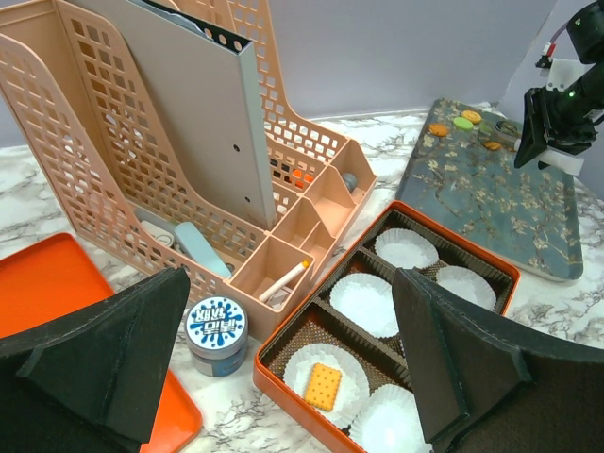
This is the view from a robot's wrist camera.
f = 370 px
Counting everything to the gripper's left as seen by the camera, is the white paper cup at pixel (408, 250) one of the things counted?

no

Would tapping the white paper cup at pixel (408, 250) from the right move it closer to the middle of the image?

yes

